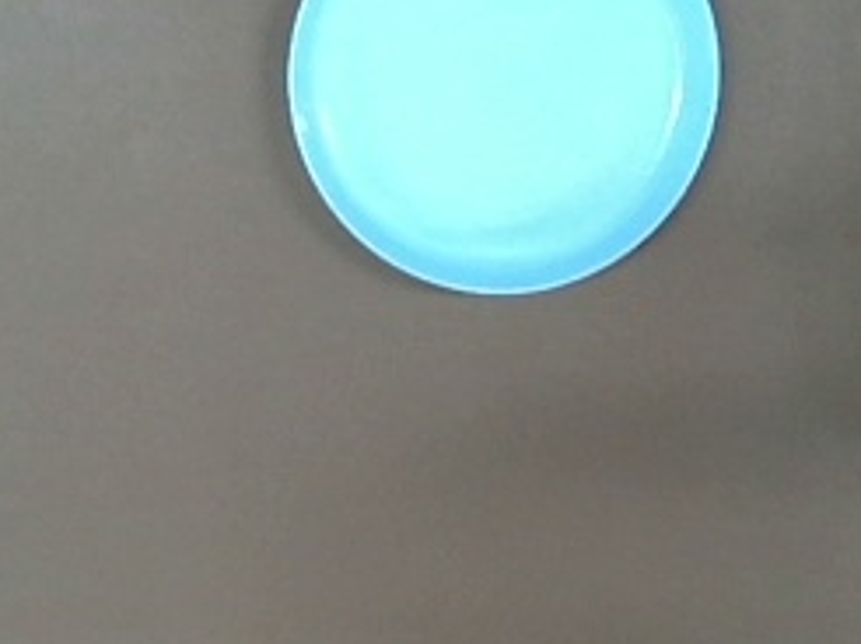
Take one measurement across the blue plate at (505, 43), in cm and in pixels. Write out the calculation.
Real span: about 18.6 cm
Edge pixels: (288, 75), (719, 75)
Apparent span = 719 - 288 = 431 px
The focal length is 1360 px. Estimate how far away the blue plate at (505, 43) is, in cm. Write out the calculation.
Distance = focal length * real span / apparent span = 1360 * 18.6 / 431 = 58.7 cm
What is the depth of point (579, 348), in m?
0.624
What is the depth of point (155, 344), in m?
0.618
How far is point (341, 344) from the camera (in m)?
0.620
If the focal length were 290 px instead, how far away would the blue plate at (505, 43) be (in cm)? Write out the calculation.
Distance = focal length * real span / apparent span = 290 * 18.6 / 431 = 12.5 cm
